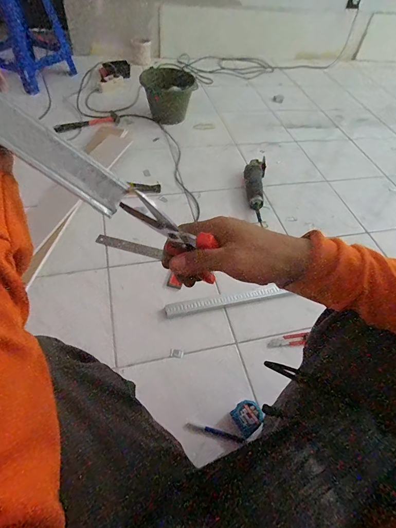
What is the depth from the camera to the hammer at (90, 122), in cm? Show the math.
Opposite edges: (53, 128), (119, 116)
Physical span across the line of sight ≈ 30.1 cm
Span in pixels = sqrt((119 - 53)^2 + (128 - 116)^2) = 67 px
Focal length ≈ 300 px
Distance = focal length * physical span / span in pixels = 300 * 30.1 / 67 = 134.8 cm
